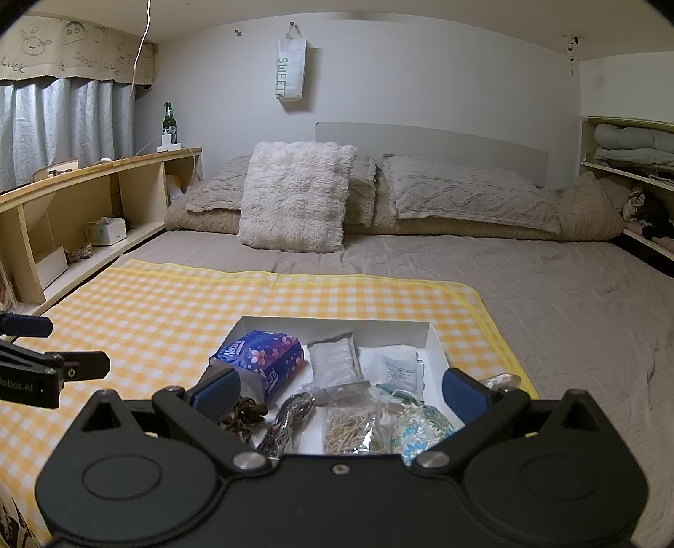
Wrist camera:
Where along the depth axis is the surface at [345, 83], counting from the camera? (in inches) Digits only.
45.4

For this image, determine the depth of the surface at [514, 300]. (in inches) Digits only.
26.1

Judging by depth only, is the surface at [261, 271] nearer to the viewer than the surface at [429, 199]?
Yes

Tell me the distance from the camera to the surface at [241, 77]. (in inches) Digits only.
44.5

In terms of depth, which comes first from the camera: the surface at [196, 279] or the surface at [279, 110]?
surface at [196, 279]

